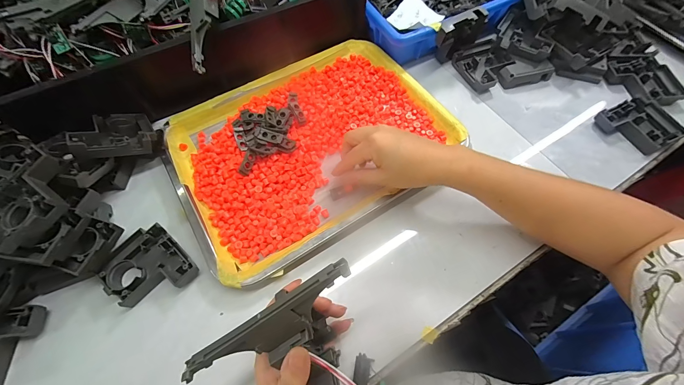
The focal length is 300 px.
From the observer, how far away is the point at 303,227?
34.1cm

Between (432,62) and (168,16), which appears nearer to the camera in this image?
(168,16)

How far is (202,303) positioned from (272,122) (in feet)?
0.742

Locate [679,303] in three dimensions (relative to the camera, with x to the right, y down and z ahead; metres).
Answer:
(0.240, 0.079, 0.214)

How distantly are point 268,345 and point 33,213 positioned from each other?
0.246 m

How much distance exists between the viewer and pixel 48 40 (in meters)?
0.333

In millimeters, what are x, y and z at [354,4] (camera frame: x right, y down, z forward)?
(19, -289, 462)

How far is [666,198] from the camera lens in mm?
1101

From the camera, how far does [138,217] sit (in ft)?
1.204

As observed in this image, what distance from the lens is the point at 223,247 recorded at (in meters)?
0.336

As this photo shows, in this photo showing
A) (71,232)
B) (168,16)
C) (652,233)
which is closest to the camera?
(652,233)

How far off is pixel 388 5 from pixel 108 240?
0.509 metres

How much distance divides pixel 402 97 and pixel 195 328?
0.388 meters

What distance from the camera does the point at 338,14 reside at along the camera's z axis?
46.7 centimetres

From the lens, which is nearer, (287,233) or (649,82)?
(287,233)

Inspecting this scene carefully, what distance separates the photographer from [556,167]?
0.394 m

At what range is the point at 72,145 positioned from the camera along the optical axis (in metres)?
0.316

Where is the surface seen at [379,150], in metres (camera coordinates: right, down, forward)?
(0.038, -0.043, 0.302)

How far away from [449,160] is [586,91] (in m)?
0.330

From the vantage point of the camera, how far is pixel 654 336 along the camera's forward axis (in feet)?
0.719

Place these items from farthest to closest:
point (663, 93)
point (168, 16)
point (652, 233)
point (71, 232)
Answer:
1. point (663, 93)
2. point (168, 16)
3. point (71, 232)
4. point (652, 233)

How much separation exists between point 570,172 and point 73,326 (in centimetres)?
60.7

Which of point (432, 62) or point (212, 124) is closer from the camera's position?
point (212, 124)
